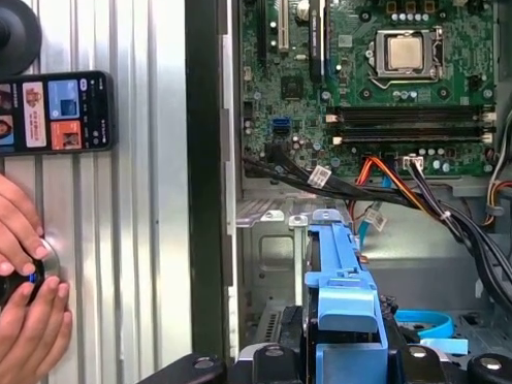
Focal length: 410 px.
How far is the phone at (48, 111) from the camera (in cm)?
40.5
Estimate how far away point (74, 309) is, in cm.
42.0
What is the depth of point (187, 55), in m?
0.24
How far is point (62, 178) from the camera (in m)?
0.42
